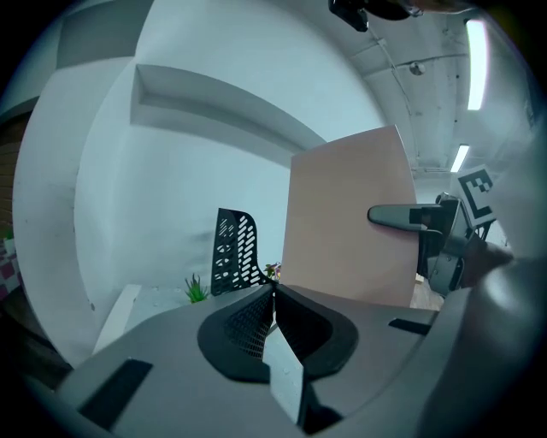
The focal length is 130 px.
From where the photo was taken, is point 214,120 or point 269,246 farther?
point 269,246

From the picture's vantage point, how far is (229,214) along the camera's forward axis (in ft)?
1.230

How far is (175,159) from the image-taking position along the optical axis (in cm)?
38.2

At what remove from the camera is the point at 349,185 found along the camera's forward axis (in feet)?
0.643

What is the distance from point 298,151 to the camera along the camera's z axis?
2.254 feet

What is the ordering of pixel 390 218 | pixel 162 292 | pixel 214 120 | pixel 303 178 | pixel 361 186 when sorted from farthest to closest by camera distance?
pixel 214 120, pixel 162 292, pixel 303 178, pixel 361 186, pixel 390 218

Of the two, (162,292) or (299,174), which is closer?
(299,174)

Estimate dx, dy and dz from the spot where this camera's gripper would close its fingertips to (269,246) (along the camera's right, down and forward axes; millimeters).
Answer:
(-31, 86, 538)

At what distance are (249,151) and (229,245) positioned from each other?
0.421 meters

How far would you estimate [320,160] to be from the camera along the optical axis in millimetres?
246

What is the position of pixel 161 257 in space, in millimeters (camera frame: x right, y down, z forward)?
(-425, 145, 383)

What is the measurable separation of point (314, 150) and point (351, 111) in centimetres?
101.3

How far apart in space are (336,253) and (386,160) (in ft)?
0.559

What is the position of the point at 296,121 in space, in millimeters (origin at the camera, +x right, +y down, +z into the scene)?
(95, -424, 477)

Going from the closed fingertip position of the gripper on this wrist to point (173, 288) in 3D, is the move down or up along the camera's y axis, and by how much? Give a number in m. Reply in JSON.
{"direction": "down", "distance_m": 0.200}

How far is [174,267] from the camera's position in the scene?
0.411 meters

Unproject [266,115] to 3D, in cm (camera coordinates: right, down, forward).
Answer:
(-3.4, -44.3, 45.7)

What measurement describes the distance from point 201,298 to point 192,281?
0.054 meters

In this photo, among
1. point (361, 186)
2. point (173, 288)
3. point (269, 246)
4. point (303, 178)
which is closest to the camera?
point (361, 186)

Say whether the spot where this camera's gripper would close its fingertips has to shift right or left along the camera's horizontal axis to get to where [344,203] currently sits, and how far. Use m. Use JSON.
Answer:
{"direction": "right", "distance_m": 0.108}

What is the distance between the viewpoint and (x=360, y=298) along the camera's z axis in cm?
15.0

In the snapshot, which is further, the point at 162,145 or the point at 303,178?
the point at 162,145

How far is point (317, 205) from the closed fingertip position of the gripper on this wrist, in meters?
0.166

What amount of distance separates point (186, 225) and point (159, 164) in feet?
0.815

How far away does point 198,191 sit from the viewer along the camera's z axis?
17.51 inches

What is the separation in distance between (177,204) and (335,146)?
1.702 ft

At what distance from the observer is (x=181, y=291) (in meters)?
0.370
